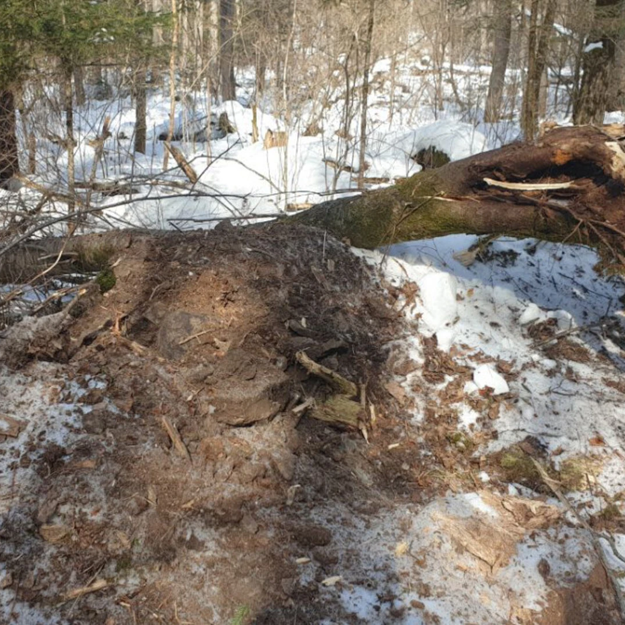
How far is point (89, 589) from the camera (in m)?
2.22
